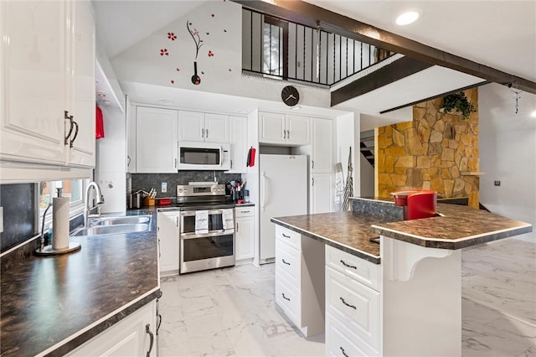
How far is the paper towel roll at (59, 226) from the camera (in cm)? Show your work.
Edge pixels: (61, 196), (60, 250)
True span ~ 31.8 cm
Apparent span = sqrt((61 - 60)**2 + (250 - 196)**2) = 54 px
Focal length ~ 260 px
Distance from the camera = focal length * true span / apparent span = 260 * 31.8 / 54 = 153.1 cm
